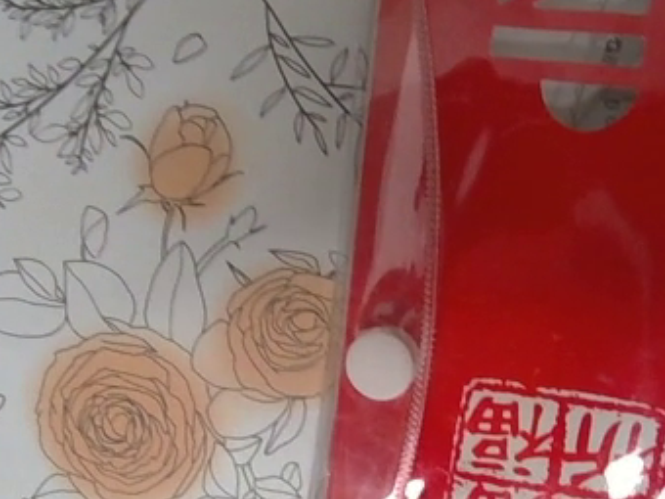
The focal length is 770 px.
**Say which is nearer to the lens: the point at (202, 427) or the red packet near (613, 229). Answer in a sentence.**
The red packet near (613, 229) is closest.

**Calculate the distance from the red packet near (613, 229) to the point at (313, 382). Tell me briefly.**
Best guess: 6.2 cm.

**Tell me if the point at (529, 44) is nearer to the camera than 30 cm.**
yep

